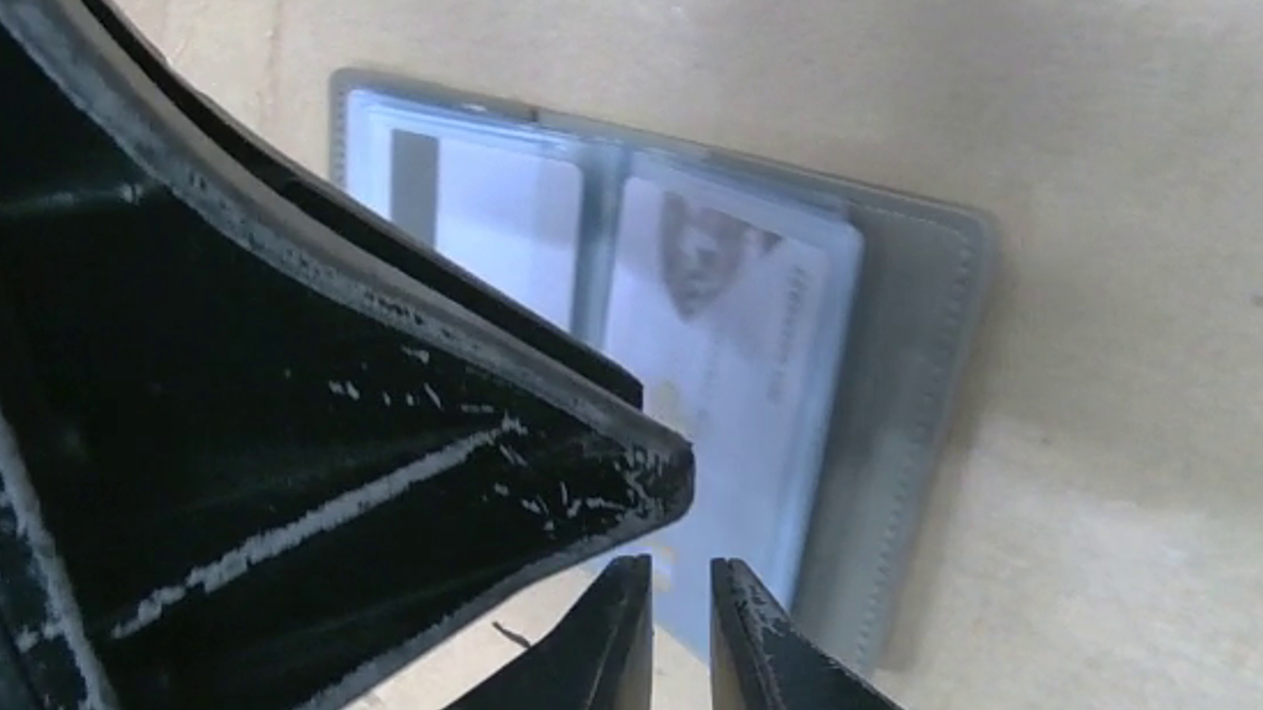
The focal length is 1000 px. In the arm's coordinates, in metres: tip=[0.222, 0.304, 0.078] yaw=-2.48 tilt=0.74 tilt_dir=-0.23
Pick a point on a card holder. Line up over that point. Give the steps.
Card holder: at (830, 538)
Where the gripper would land: (842, 468)
Offset right in the image: about -0.002 m
Offset up in the image: about -0.016 m
Image right, in the arm's axes = (cos(yaw), sin(yaw)) = (cos(-2.48), sin(-2.48)) = (-0.789, -0.614)
Image up, in the arm's axes = (-sin(yaw), cos(yaw)) = (0.614, -0.789)
Move = offset right * image right + offset up * image up = -0.002 * (-0.789, -0.614) + (-0.016) * (0.614, -0.789) = (-0.008, 0.014) m
New position = tip + move = (0.222, 0.304) + (-0.008, 0.014) = (0.214, 0.318) m
Distance to move = sqrt((-0.008)^2 + 0.014^2) = 0.016 m
Lined up before the move (within 0.02 m)? 0.016 < 0.02, so yes
